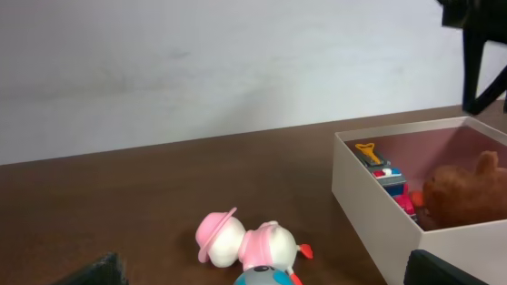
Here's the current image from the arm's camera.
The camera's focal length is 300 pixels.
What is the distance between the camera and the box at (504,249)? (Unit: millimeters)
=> About 244 mm
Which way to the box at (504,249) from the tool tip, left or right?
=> Right
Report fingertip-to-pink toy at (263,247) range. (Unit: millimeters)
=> About 195 mm
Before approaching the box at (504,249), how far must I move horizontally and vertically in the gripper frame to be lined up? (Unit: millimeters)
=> 198 mm right, 101 mm down
